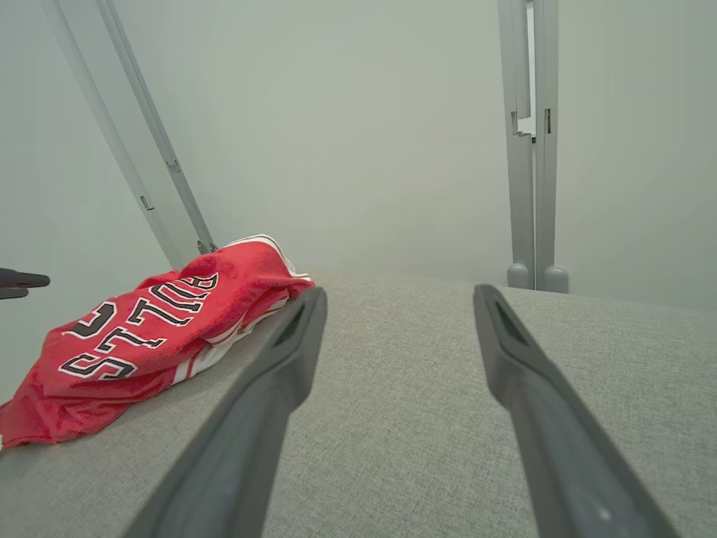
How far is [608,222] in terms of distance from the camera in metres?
0.536

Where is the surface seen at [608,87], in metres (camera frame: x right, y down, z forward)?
(0.335, -0.243, 0.461)

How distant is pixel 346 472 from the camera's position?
0.747 ft

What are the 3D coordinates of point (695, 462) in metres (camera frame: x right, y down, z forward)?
(0.178, 0.102, 0.176)

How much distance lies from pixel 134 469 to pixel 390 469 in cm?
19.6

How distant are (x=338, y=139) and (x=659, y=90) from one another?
54.2cm

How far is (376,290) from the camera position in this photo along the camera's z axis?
435 mm

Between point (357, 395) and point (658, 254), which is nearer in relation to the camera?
point (357, 395)

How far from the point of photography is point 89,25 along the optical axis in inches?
37.51

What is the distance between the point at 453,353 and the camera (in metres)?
0.300

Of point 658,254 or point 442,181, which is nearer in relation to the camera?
point 658,254

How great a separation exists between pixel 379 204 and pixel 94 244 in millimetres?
641

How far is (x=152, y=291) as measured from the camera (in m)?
0.374

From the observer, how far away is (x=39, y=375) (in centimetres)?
33.2

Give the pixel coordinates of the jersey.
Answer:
[155,329]

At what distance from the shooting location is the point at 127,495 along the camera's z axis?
0.261m

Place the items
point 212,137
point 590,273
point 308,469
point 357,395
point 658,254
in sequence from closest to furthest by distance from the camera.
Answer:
point 308,469, point 357,395, point 658,254, point 590,273, point 212,137

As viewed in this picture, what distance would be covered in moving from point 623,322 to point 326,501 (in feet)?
0.892
